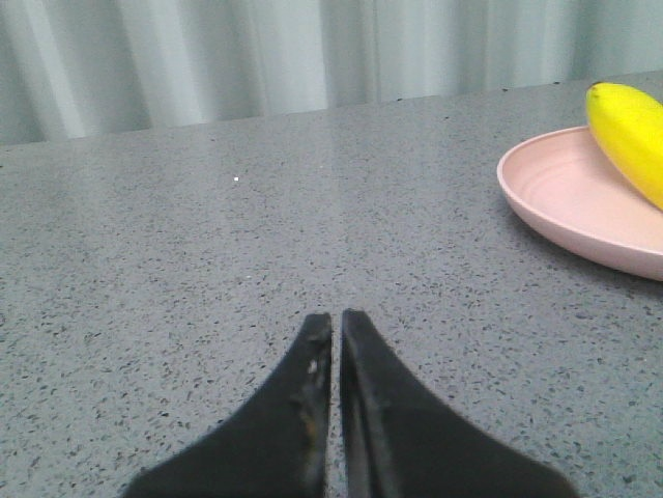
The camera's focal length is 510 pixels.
Answer: to be horizontally centred in the photo, the pink plate near (565,196) moves left.
From the camera's view, the banana near (628,133) is located, with respect to the hand, on the right.
